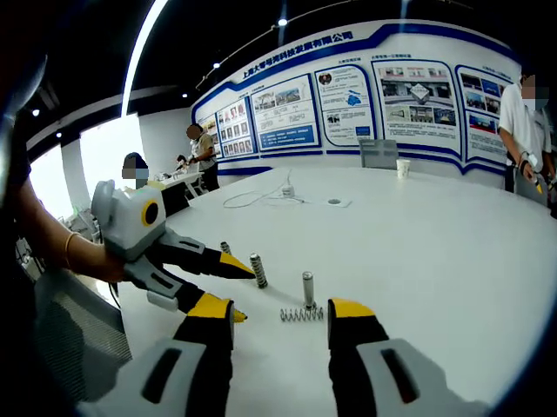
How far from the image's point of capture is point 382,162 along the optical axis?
5.278ft

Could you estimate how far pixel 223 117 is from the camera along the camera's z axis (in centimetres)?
328.6

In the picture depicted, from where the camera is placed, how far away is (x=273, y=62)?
2071 mm

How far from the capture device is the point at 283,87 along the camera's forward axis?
7.233 feet

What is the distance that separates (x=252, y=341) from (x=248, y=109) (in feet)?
10.983

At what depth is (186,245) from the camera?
19.5 centimetres

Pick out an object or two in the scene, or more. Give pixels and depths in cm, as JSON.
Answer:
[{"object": "white desk", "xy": [435, 234], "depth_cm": 28.7}]

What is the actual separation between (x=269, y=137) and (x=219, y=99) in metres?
1.617

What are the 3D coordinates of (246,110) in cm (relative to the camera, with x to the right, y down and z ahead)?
(-62.4, -185.5, 283.3)

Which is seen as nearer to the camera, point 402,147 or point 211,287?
point 211,287

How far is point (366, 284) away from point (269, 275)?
0.152m

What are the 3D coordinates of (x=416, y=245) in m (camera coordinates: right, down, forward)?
(0.257, 0.058, 0.278)

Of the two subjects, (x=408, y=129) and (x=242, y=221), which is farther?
(x=408, y=129)

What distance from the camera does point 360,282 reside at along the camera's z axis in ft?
0.771

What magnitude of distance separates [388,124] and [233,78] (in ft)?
9.248

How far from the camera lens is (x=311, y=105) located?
210.5 centimetres

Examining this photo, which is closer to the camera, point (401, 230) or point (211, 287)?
point (211, 287)

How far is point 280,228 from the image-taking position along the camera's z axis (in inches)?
16.95
